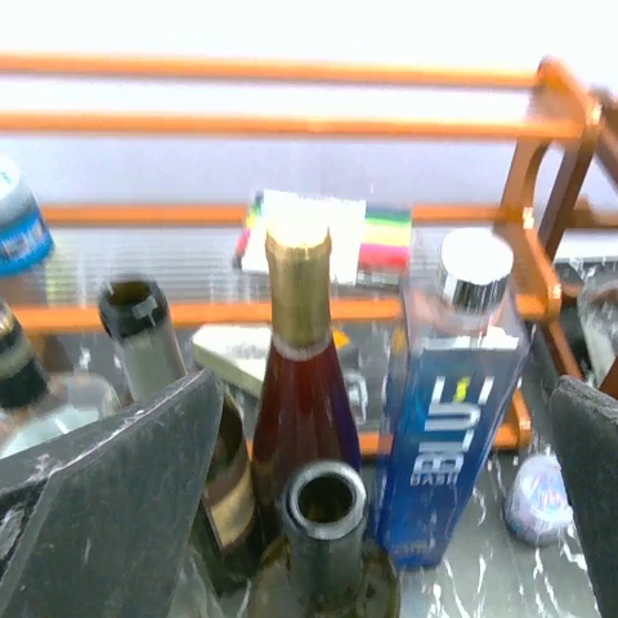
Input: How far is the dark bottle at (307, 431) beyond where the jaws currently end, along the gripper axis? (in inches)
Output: 2.7 inches
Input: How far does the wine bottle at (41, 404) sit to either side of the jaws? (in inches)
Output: left by 7.0 inches
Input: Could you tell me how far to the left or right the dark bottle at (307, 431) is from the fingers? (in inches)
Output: left by 1.8 inches
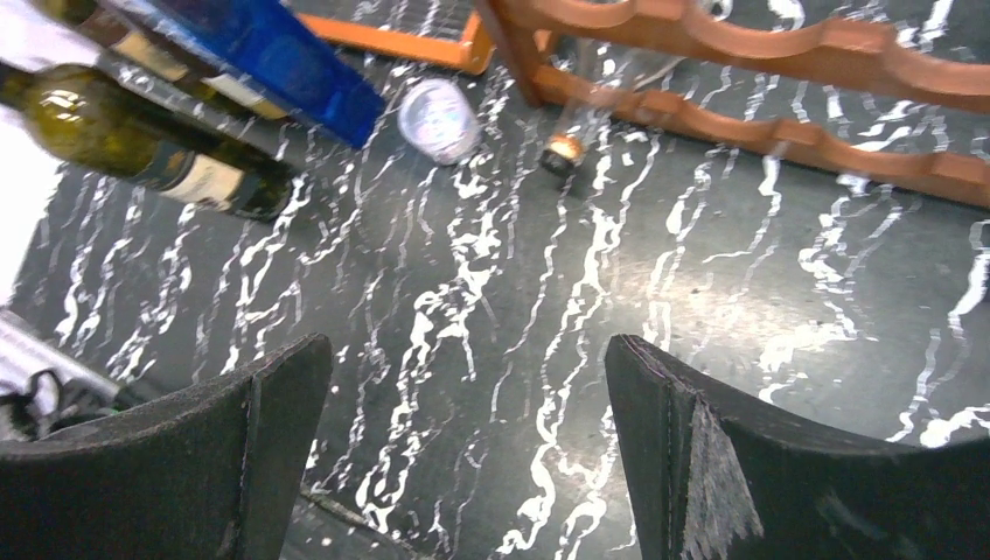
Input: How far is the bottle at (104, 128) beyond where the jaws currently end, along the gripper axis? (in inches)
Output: 9.4 inches
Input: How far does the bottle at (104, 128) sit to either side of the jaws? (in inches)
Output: left by 10.6 inches
